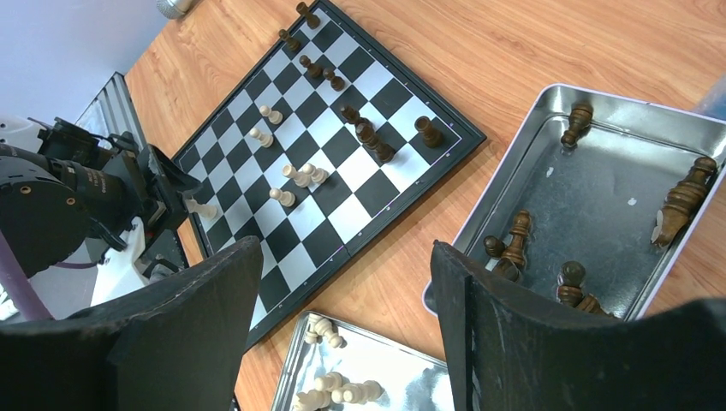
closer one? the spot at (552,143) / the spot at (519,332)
The spot at (519,332).

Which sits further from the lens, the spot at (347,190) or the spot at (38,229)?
The spot at (347,190).

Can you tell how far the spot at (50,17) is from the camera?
65.7 centimetres.

